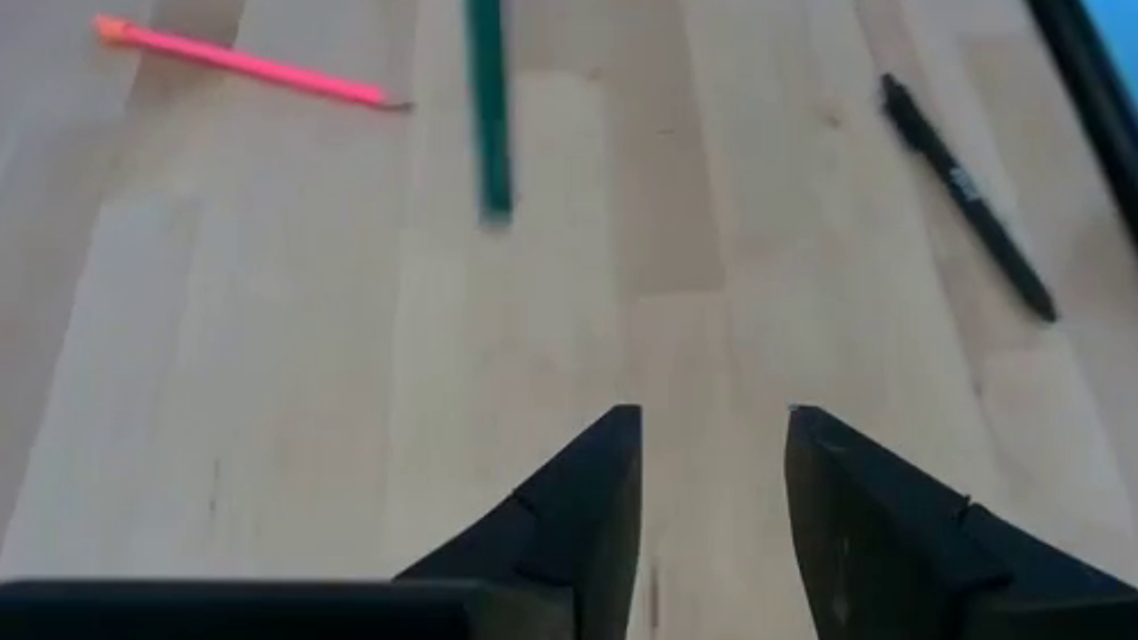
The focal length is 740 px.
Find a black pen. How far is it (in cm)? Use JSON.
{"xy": [900, 107], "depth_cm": 36.1}
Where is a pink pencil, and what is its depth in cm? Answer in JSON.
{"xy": [116, 30], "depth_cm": 38.3}
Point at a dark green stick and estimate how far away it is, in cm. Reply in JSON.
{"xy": [480, 46], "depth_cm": 38.5}
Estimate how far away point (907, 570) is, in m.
0.067
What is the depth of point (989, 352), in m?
0.310
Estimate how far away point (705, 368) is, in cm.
30.6
